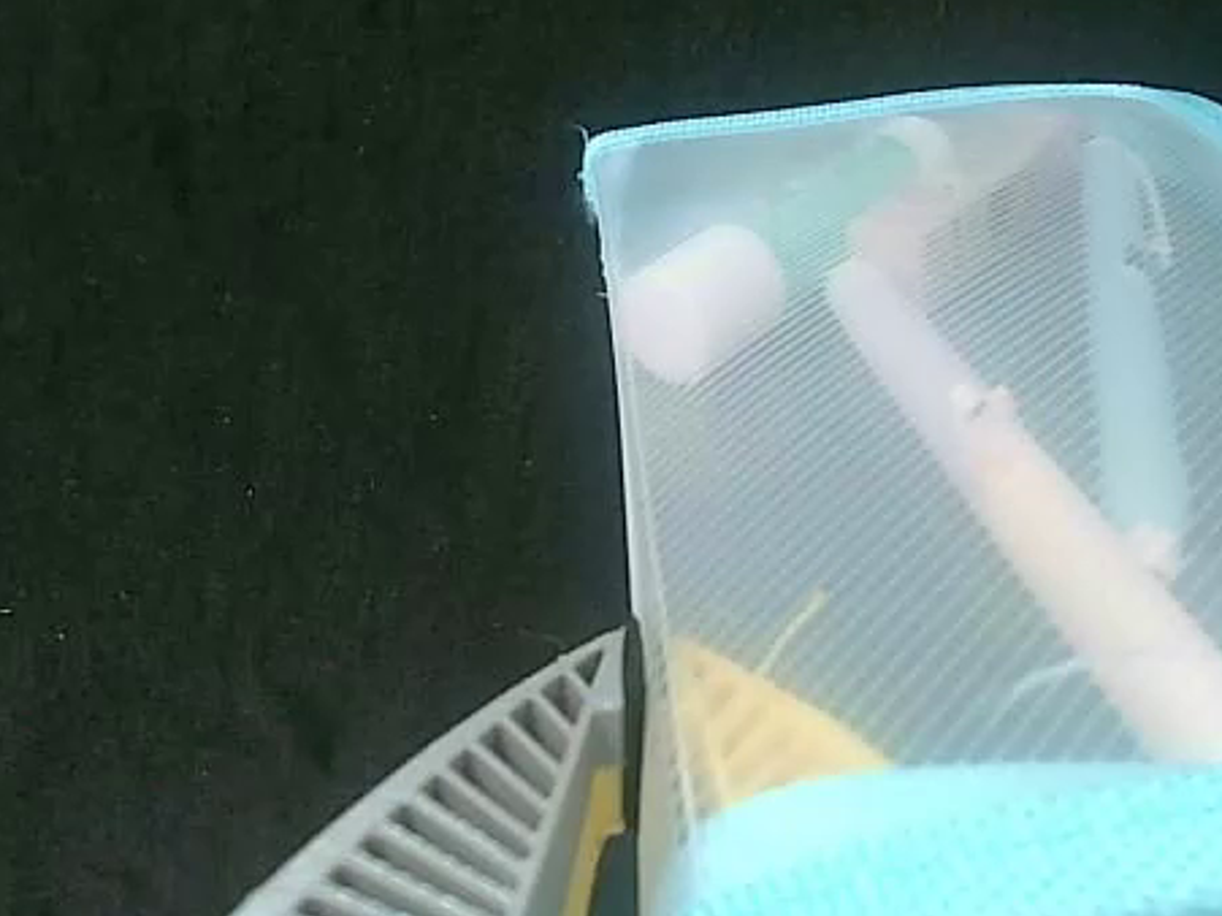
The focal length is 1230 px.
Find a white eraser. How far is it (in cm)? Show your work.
Pixel: (697, 299)
Edge pixels: (629, 351), (774, 254)
Size in the image = √((774 - 629)² + (351 - 254)²) = 174 px
True size ≈ 3.7 cm
Depth = focal length · true size / size in the image = 1230 · 3.7 / 174 = 26.2 cm
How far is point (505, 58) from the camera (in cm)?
27.9
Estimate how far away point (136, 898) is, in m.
0.28
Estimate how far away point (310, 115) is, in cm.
27.9
